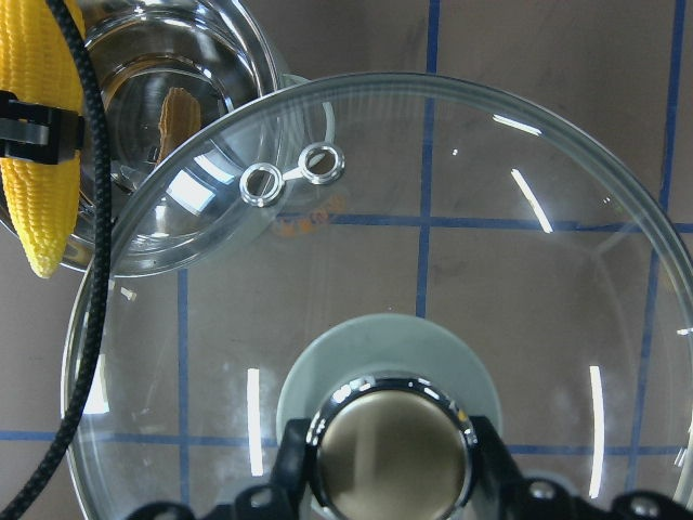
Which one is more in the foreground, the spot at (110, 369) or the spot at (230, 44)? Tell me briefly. The closer one is the spot at (110, 369).
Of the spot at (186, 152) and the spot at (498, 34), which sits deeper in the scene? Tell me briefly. That would be the spot at (498, 34).
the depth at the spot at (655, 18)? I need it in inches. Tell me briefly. Around 18.5 inches.
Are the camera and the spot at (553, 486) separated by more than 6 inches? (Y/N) N
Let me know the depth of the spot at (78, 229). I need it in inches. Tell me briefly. Its depth is about 16.0 inches.
